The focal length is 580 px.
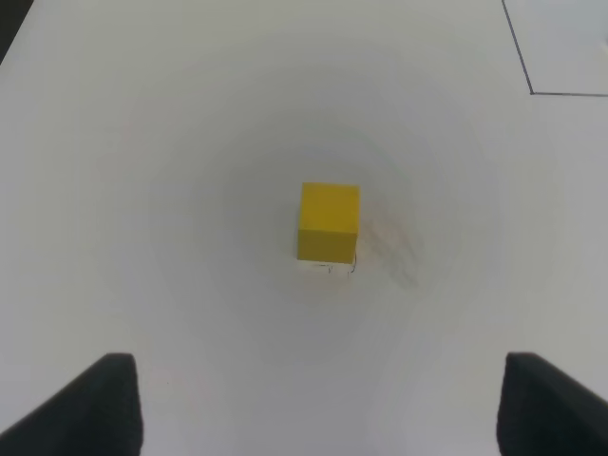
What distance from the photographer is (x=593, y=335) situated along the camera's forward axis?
1.099 ft

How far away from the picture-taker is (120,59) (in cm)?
46.6

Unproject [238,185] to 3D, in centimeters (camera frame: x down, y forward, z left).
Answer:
(-2.7, 39.5, 4.4)

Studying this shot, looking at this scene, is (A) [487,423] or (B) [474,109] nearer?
(A) [487,423]

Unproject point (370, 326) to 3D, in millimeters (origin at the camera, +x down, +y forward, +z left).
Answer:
(59, 337, -39)

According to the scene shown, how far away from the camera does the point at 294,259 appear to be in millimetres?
362

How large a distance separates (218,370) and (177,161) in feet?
0.52

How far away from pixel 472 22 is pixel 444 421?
34.1 centimetres

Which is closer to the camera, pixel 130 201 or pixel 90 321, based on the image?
pixel 90 321

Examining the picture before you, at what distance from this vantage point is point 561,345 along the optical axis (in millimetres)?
332

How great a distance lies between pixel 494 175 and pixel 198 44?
258mm

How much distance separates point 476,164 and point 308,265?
14.4cm

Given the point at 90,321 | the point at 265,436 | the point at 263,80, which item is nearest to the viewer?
the point at 265,436

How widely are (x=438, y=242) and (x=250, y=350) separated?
13.7 centimetres

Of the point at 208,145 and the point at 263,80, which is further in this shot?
the point at 263,80

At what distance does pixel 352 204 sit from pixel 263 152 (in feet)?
0.34

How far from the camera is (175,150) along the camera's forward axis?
412 millimetres

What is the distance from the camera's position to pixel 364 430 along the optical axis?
0.30m

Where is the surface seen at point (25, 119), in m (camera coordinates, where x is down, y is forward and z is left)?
(-0.078, 0.429, 0.204)

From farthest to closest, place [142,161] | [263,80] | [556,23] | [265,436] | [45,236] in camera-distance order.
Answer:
1. [556,23]
2. [263,80]
3. [142,161]
4. [45,236]
5. [265,436]

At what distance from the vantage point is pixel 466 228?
376 mm

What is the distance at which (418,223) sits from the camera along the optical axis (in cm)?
37.8

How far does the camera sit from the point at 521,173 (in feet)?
1.32
